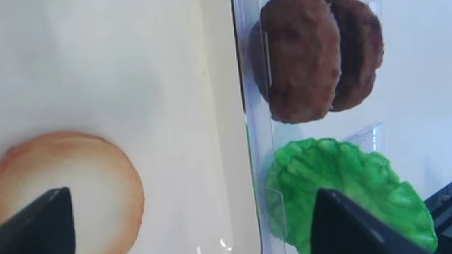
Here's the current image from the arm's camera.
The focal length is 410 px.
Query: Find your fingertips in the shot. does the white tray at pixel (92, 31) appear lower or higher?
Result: higher
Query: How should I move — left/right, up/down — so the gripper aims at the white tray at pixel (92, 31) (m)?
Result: 0.059 m left, then 0.025 m up
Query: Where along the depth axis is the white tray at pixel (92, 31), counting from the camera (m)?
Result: approx. 0.246 m
